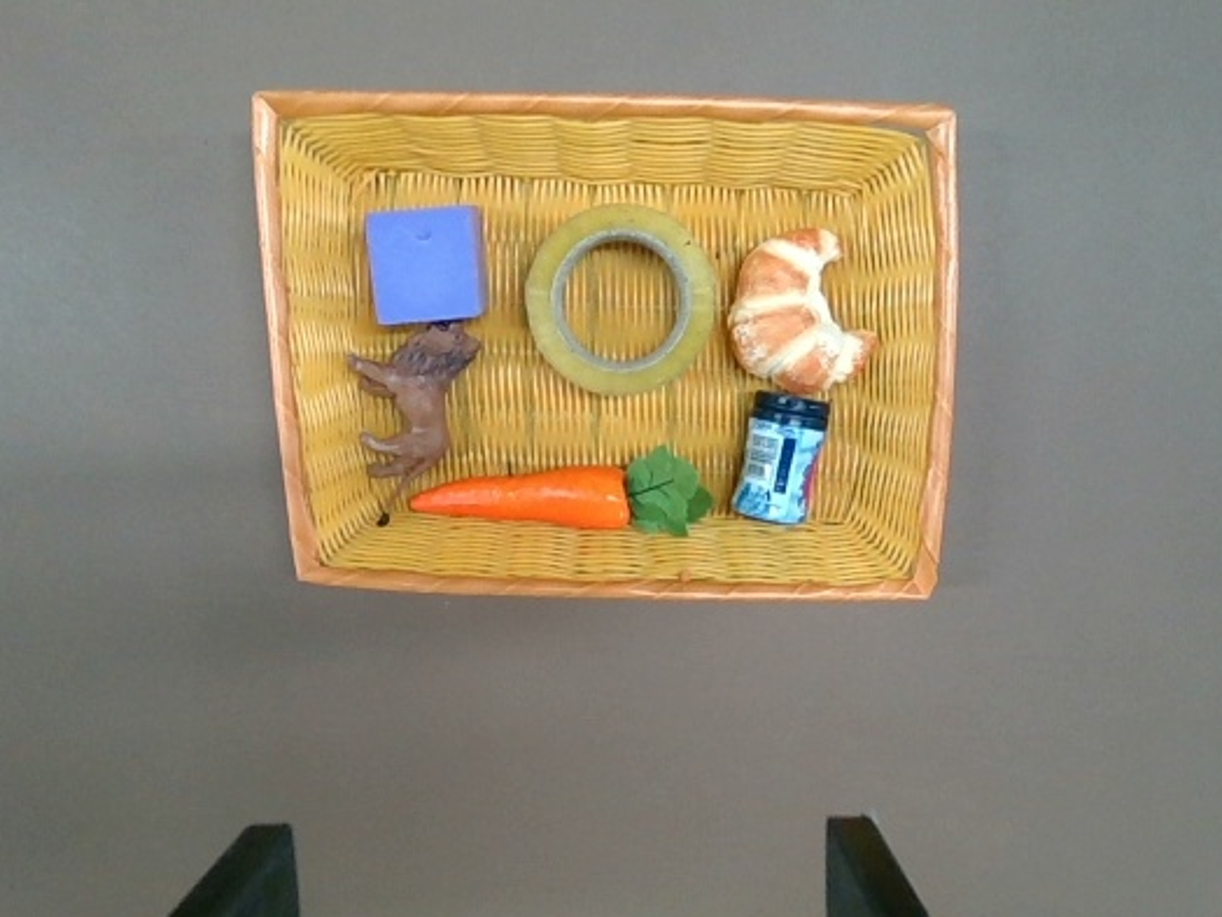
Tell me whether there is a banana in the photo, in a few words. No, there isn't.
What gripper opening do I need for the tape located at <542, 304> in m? Around 0.116 m
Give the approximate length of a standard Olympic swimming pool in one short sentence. An Olympic swimming pool is 50 metres long.
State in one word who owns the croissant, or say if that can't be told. Unknown
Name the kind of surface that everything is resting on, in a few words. A plain grey-brown surface
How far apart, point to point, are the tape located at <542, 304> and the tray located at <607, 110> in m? Around 0.118 m
